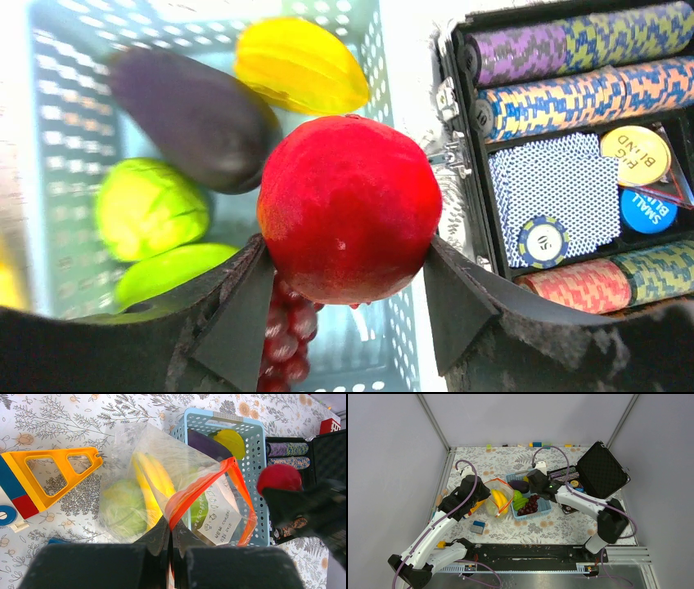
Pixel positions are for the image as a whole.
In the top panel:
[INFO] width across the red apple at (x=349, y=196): 6.5 cm
